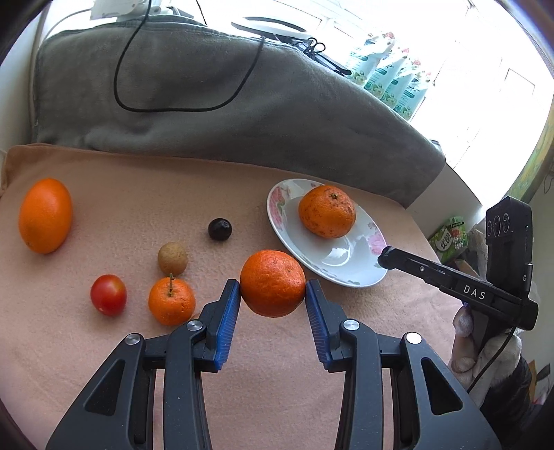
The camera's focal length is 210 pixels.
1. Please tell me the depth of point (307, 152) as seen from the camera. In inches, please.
I'd estimate 12 inches.
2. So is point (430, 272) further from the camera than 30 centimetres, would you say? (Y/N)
N
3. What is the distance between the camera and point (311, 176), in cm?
36 centimetres or so.
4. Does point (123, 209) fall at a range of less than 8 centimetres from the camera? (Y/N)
N
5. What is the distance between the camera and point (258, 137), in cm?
It's about 26 centimetres away.
